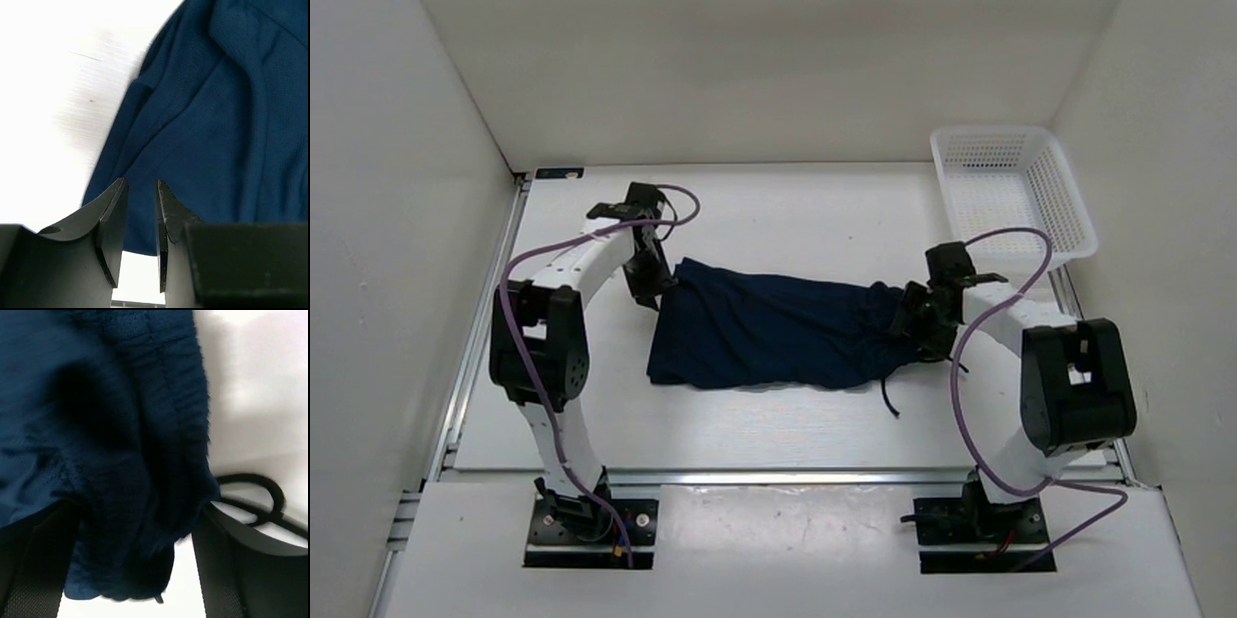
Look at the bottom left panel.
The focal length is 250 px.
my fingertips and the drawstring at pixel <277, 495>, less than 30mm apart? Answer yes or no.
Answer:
no
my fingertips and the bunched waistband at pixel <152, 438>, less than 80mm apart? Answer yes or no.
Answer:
yes
